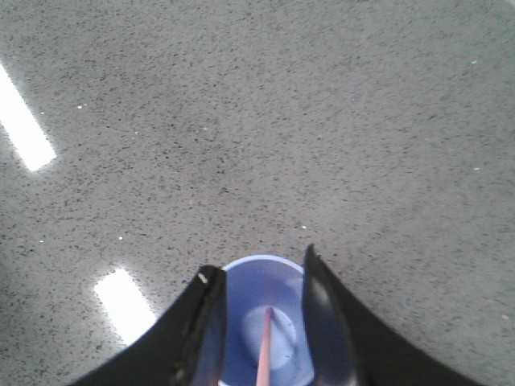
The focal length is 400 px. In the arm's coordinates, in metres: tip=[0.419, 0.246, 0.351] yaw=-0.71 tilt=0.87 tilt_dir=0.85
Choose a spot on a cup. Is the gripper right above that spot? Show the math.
Cup: pixel (242, 309)
Spot straight below the gripper: (263, 354)
Error right in the image ~ -0.016 m
Error up in the image ~ 0.037 m
Image right, in the arm's axes = (cos(yaw), sin(yaw)) = (cos(-0.71), sin(-0.71)) = (0.758, -0.652)
Image up, in the arm's axes = (-sin(yaw), cos(yaw)) = (0.652, 0.758)
Move = error right * image right + error up * image up = -0.016 * (0.758, -0.652) + 0.037 * (0.652, 0.758) = (0.012, 0.038) m
Goal = tip + move = (0.419, 0.246) + (0.012, 0.038) = (0.431, 0.284) m
Length of the move = sqrt(0.012**2 + 0.038**2) = 0.040 m
Lined up (within 0.02 m)? 0.040 >= 0.02, so no
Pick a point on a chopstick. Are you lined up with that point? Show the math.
Chopstick: pixel (265, 346)
Spot straight below the gripper: (263, 354)
Error right in the image ~ 0.001 m
Error up in the image ~ 0.007 m
Image right, in the arm's axes = (cos(yaw), sin(yaw)) = (cos(-0.71), sin(-0.71)) = (0.758, -0.652)
Image up, in the arm's axes = (-sin(yaw), cos(yaw)) = (0.652, 0.758)
Move = error right * image right + error up * image up = 0.001 * (0.758, -0.652) + 0.007 * (0.652, 0.758) = (0.005, 0.005) m
Goal = tip + move = (0.419, 0.246) + (0.005, 0.005) = (0.424, 0.251) m
Length of the move = sqrt(0.005**2 + 0.005**2) = 0.007 m
Lined up (within 0.02 m)? 0.007 < 0.02, so yes
